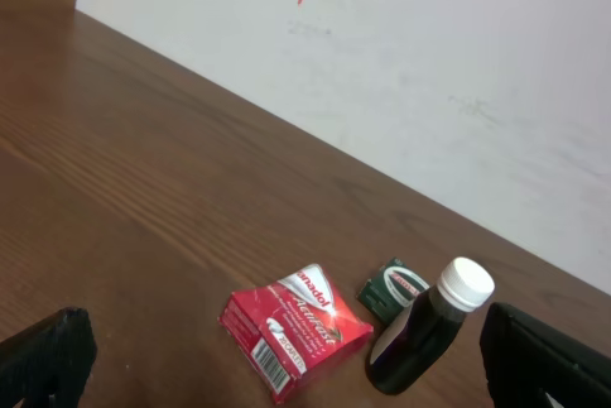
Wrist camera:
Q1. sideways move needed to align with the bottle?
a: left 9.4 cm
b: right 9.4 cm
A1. b

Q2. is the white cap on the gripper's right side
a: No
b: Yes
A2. b

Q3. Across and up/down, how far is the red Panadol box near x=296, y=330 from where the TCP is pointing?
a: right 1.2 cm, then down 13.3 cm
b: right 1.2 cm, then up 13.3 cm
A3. a

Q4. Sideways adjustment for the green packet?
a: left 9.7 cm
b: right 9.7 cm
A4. b

